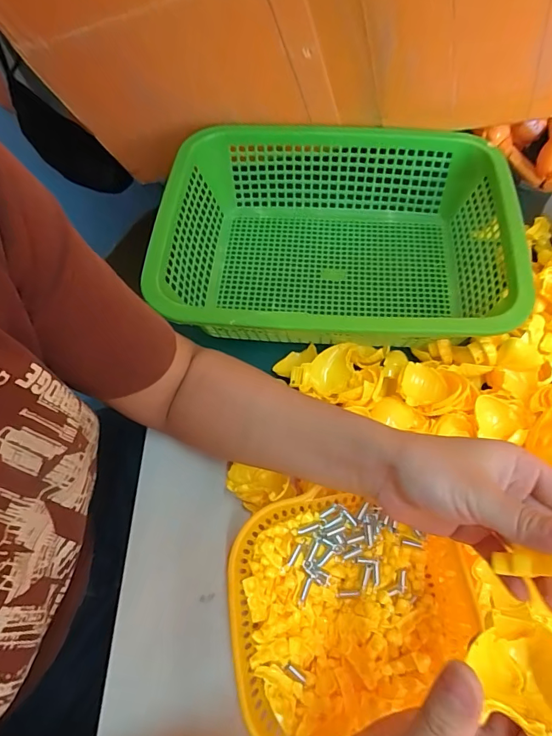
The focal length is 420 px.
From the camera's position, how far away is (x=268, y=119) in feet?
1.59

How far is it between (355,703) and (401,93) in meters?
0.61

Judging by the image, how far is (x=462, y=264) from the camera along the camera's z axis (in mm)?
471

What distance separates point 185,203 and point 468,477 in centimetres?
38.9

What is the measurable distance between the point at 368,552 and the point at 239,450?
131mm

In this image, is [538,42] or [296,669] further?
[538,42]

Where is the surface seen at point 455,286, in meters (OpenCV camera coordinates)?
(0.206, -0.090, 0.466)

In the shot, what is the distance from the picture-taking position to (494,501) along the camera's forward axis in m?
0.22

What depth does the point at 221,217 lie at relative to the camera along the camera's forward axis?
0.53 m

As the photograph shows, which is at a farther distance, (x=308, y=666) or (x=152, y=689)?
(x=152, y=689)

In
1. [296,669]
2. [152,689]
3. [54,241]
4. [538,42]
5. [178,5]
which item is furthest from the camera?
[538,42]

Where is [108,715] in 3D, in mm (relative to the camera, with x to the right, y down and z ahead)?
(-125, 265, 314)

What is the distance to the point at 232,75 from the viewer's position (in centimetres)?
44.9

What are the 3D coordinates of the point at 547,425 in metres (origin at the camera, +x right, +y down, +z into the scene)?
(0.237, 0.051, 0.344)

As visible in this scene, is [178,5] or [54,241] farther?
[178,5]

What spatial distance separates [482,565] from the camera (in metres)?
0.31

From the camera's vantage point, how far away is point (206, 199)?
501mm

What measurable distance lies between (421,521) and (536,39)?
51.7cm

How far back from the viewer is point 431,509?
0.775 feet

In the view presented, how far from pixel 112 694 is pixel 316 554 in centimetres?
19.2

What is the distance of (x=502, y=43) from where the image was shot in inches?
17.71

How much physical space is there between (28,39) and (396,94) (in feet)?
1.28

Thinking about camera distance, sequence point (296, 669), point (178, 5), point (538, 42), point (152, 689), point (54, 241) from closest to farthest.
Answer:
point (54, 241)
point (296, 669)
point (152, 689)
point (178, 5)
point (538, 42)
